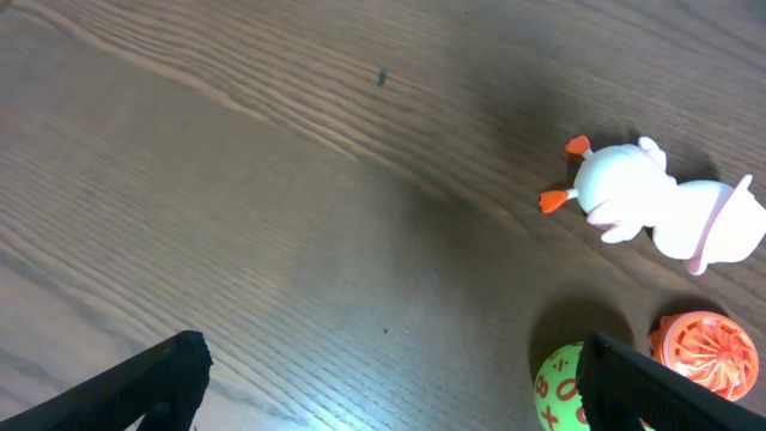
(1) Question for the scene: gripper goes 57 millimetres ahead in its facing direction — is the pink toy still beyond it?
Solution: yes
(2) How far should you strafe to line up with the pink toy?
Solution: right: 190 millimetres
